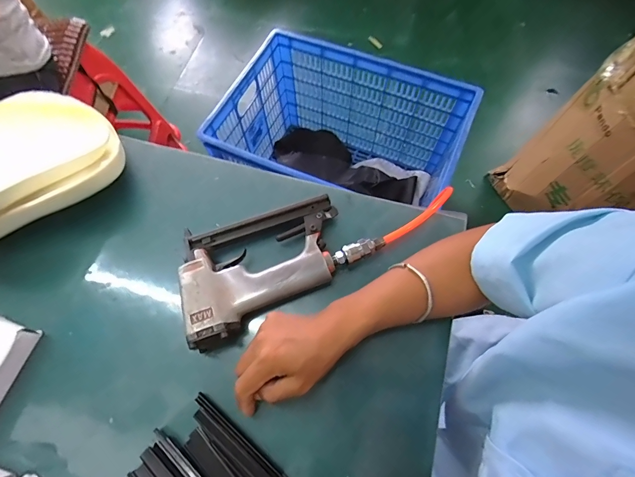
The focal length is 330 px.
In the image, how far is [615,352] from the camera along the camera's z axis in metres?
0.171

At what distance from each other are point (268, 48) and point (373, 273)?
947 mm

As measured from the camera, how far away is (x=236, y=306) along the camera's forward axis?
34.2 cm

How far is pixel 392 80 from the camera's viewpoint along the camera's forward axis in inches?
40.10

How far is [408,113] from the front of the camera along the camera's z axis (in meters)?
1.108

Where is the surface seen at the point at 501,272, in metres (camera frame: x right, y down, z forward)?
(0.154, 0.028, 0.274)

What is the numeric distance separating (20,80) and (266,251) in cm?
76.9

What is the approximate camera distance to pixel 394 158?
52.14 inches

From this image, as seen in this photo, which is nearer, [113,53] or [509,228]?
[509,228]

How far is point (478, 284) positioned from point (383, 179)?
3.246ft

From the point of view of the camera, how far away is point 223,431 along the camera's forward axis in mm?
327

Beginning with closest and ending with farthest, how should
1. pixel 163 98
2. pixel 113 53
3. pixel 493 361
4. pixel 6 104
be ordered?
pixel 493 361, pixel 6 104, pixel 163 98, pixel 113 53

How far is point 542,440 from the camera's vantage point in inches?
8.67

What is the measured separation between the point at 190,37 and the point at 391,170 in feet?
4.477

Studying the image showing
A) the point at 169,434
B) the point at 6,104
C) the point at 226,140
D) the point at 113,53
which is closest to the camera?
the point at 169,434

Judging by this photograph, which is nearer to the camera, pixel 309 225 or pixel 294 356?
pixel 294 356

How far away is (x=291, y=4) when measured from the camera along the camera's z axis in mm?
1728

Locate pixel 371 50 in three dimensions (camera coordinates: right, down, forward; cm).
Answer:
(27.1, -94.1, 163.9)

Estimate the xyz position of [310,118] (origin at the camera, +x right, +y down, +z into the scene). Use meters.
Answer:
(-0.029, -0.489, 1.339)

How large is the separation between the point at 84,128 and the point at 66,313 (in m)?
0.251

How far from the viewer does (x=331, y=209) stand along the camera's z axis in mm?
404

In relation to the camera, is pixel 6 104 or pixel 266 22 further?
pixel 266 22

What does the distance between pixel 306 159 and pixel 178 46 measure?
1.111 meters
